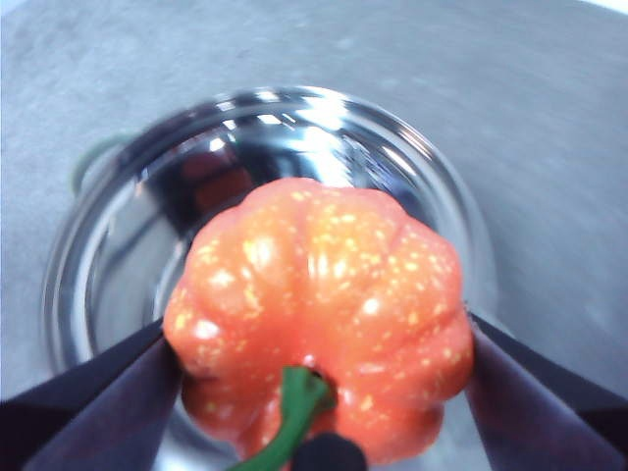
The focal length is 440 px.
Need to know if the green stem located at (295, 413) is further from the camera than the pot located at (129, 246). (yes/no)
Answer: No
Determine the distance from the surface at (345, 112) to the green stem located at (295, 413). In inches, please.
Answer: Roughly 8.7in in a straight line.
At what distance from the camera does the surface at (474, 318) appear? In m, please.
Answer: I'd say 0.125m.
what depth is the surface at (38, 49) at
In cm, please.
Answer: The camera is 56.8cm from the surface at (38, 49).
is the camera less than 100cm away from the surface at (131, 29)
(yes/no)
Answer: Yes
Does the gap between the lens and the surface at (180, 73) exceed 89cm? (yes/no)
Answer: No
